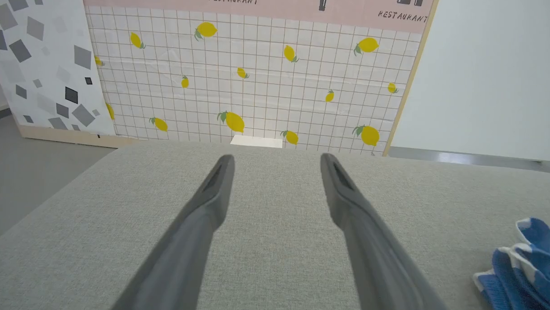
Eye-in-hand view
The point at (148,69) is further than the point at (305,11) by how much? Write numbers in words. four inches
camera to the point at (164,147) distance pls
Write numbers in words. seventeen inches
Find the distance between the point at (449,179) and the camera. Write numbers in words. sixteen inches
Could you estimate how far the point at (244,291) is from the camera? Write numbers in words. eight inches
